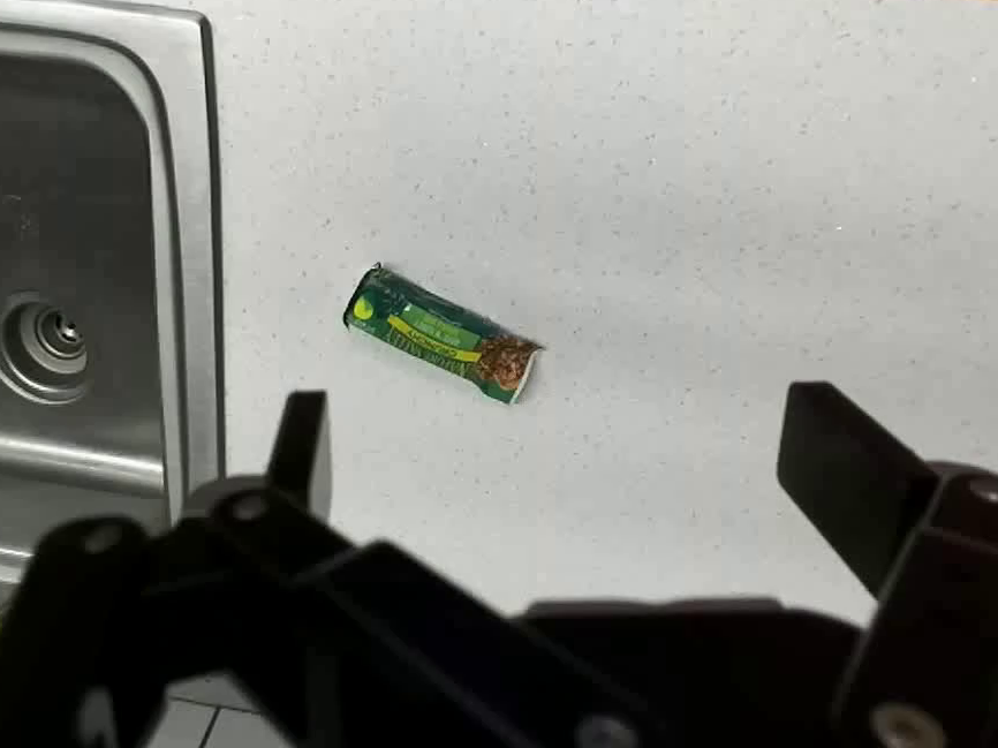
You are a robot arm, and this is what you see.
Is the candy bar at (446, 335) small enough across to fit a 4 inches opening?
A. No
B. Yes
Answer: B. Yes
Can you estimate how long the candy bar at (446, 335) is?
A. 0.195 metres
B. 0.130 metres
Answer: B. 0.130 metres
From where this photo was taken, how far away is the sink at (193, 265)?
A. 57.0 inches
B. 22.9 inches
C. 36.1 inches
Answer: B. 22.9 inches
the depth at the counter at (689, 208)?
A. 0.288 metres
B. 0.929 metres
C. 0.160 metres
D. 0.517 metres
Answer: D. 0.517 metres
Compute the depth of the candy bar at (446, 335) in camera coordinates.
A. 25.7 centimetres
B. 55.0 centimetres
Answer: B. 55.0 centimetres
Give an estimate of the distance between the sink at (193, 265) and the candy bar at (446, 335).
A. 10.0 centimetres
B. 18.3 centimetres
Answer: B. 18.3 centimetres
